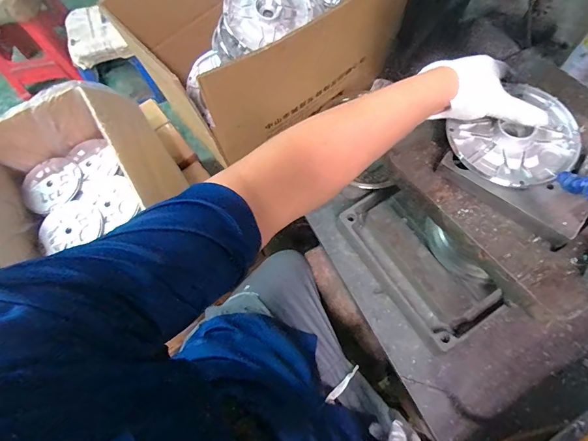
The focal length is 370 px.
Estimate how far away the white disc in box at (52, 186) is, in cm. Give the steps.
Edge pixels: (24, 201), (79, 167)
Actual size ≈ 14.9 cm
Apparent size = √((79 - 24)² + (201 - 167)²) = 65 px
Distance from the camera = focal length · actual size / apparent size = 370 · 14.9 / 65 = 84.8 cm
